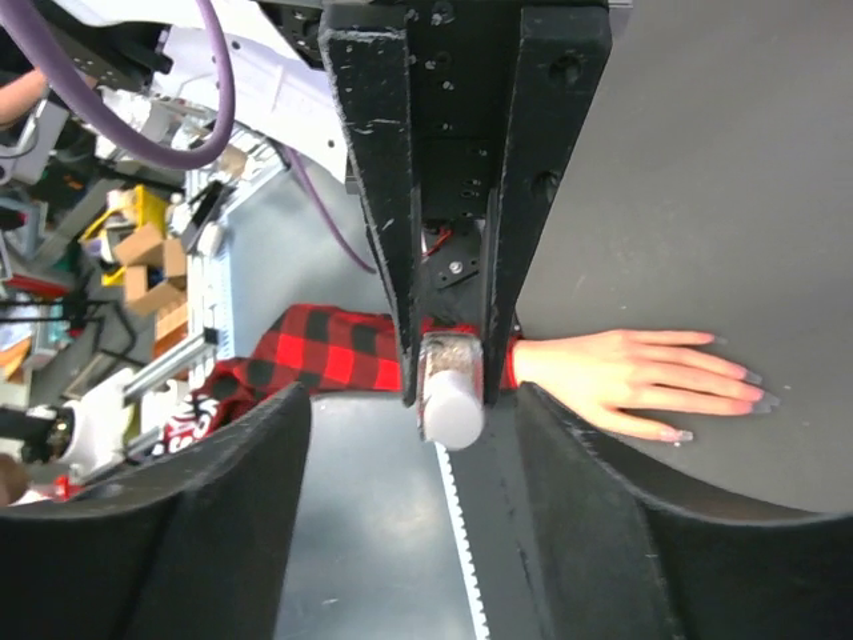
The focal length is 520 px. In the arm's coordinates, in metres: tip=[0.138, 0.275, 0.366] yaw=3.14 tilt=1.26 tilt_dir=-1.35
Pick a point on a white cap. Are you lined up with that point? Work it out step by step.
White cap: pixel (455, 419)
Spot straight below the gripper: (424, 397)
Offset right in the image ≈ 0.012 m
Offset up in the image ≈ -0.007 m
Image right, in the arm's axes = (cos(yaw), sin(yaw)) = (cos(3.14), sin(3.14)) = (-1.000, 0.002)
Image up, in the arm's axes = (-sin(yaw), cos(yaw)) = (-0.002, -1.000)
Move = offset right * image right + offset up * image up = 0.012 * (-1.000, 0.002) + (-0.007) * (-0.002, -1.000) = (-0.012, 0.007) m
New position = tip + move = (0.138, 0.275) + (-0.012, 0.007) = (0.126, 0.282) m
Length of the move = sqrt((-0.012)^2 + 0.007^2) = 0.014 m
Lined up (within 0.02 m)? 0.014 < 0.02, so yes
